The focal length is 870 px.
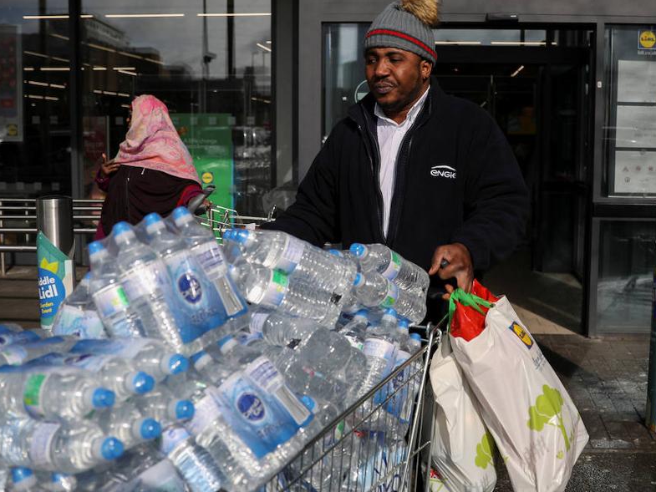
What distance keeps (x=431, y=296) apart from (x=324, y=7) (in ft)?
16.3

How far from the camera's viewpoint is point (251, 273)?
2.52 metres

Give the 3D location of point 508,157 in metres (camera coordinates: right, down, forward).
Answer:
(0.70, -0.34, 3.32)

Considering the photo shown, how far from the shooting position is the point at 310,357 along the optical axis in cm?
238

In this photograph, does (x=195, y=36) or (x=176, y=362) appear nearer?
(x=176, y=362)

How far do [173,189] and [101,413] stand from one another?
394 cm

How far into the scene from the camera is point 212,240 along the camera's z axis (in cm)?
237

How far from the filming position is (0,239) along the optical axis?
11.4 m

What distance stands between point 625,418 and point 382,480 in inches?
144

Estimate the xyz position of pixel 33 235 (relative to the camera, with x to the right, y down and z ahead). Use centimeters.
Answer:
(-337, -13, 1024)

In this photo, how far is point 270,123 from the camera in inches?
404

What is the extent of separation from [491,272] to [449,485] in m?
8.25

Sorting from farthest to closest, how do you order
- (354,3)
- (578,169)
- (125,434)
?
(578,169) > (354,3) > (125,434)

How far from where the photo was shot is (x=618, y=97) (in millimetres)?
7509

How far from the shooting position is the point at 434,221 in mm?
3302

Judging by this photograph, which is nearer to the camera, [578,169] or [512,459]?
[512,459]

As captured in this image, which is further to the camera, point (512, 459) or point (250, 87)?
point (250, 87)

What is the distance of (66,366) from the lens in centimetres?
197

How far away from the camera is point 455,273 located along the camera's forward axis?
2.75 m

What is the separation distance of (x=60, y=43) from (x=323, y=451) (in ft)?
31.9

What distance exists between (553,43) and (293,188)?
4164 mm

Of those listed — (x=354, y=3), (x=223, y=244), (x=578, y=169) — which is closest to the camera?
(x=223, y=244)

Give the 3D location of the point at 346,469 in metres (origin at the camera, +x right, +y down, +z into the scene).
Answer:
(0.05, 0.61, 2.37)
